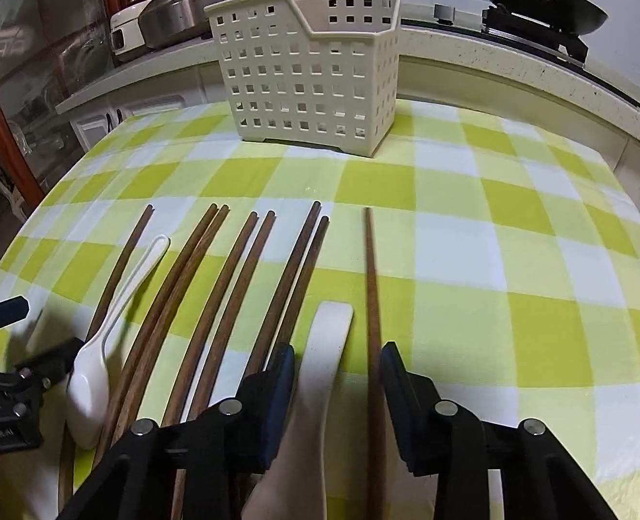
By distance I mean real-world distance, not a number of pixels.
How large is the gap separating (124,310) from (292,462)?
14.3 cm

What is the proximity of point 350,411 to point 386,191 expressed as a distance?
15.3cm

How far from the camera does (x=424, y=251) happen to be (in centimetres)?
17.2

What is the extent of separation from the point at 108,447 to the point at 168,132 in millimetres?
375

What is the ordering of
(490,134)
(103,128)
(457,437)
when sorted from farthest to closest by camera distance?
(103,128), (490,134), (457,437)

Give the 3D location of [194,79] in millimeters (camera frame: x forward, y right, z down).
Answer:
(479, -253, -361)

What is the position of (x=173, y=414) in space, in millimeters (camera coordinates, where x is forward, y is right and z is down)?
(119, -73, 74)

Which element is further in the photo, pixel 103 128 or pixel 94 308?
pixel 103 128

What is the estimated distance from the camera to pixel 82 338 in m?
0.152

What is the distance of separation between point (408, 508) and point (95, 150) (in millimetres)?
592

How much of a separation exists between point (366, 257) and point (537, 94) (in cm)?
34.6

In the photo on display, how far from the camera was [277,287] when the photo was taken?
0.163 m

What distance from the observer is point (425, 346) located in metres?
0.134

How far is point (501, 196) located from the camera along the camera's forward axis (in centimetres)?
20.2

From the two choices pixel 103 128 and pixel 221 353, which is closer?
pixel 221 353

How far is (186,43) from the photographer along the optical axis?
1.594 ft

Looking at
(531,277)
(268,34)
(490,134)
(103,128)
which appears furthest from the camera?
(103,128)

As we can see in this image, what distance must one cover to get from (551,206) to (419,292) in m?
0.160

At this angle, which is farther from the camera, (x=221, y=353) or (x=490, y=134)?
(x=490, y=134)

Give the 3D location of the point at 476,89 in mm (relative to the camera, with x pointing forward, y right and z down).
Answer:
(308, 202, -231)

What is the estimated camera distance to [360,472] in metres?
0.099

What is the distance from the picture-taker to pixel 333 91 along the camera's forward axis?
207 millimetres

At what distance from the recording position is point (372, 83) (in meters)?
0.188
